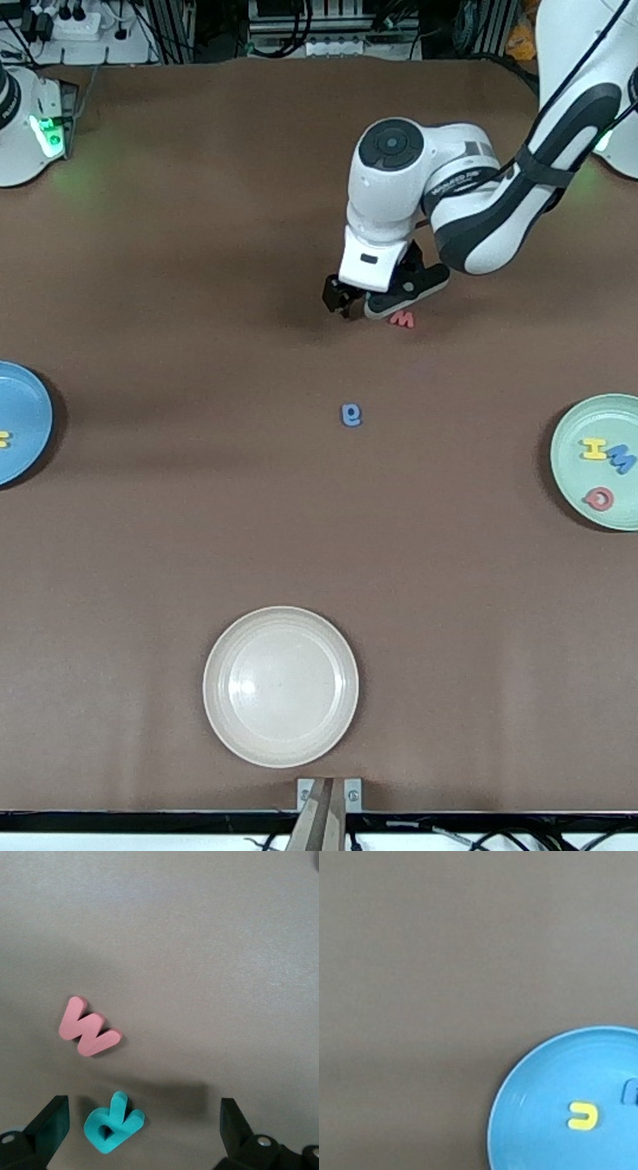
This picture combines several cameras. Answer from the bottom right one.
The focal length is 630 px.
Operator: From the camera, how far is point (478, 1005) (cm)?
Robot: 55.8 cm.
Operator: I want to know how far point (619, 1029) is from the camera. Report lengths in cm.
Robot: 51.2 cm.
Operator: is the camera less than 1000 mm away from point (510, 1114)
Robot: Yes.
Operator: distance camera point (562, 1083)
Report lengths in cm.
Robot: 53.8 cm.
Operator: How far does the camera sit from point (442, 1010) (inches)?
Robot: 22.2 in.
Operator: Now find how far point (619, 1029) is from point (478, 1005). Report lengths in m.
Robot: 0.125 m.
